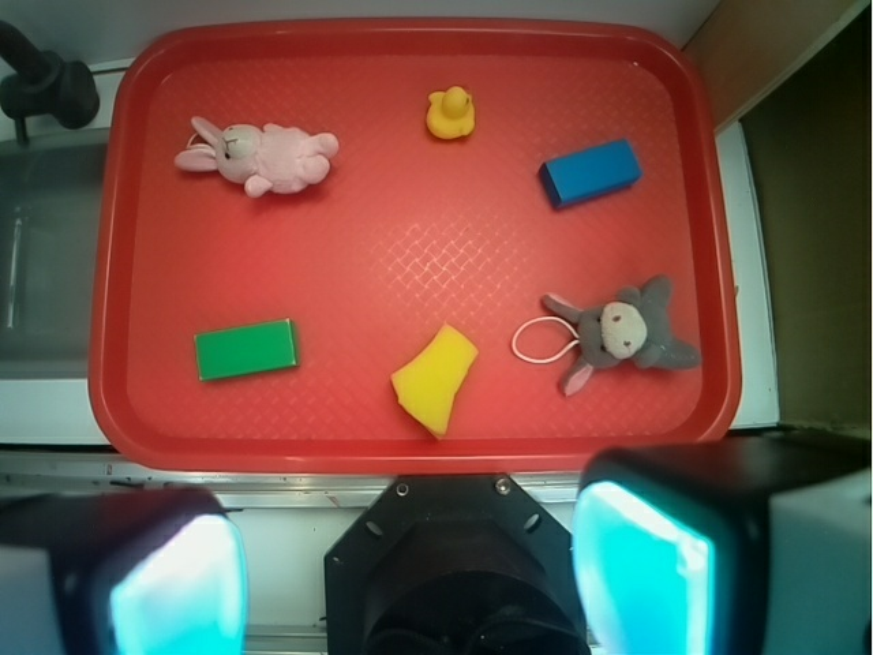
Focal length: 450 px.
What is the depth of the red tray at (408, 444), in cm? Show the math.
Actual size ≈ 41.3 cm
Edge pixels: (98, 246), (727, 246)
Size in pixels = 727 - 98 = 629 px
Distance = focal length × actual size / size in pixels = 450 × 41.3 / 629 = 29.5 cm
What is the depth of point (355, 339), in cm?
28.9
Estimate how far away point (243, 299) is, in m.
0.29
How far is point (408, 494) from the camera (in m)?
0.26
